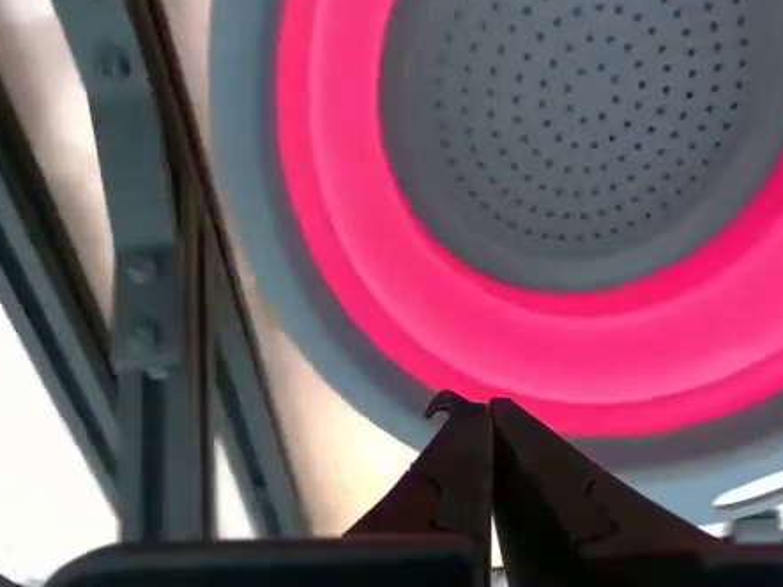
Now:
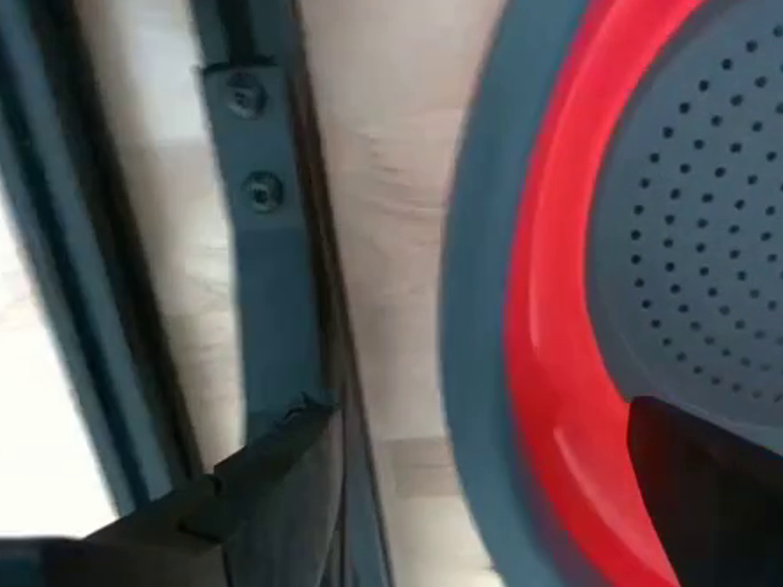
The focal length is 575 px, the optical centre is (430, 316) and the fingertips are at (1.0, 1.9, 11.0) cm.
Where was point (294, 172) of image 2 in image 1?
[135, 44]
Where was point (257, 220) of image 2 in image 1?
[107, 86]
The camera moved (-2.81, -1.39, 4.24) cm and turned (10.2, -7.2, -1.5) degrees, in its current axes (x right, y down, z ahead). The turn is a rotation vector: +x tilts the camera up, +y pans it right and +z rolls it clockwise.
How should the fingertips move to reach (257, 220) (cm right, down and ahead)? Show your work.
In image 1: (107, 86)
Lens distortion: too large to triangulate
Depth by eye ≈ 13.3 cm
Right of the camera = (x - centre x) · depth / focal length = (257 - 430) · 13.3 / 575 = -4.0 cm
Down from the camera = (y - centre y) · depth / focal length = (220 - 316) · 13.3 / 575 = -2.2 cm
From the fingertips = (right, down, depth) - fingertips = (-4.0, -2.2, 13.3) - (1.0, 1.9, 11.0) = (-5.0, -4.1, 2.3) cm
If I closed now, would that point be between the fingertips? no
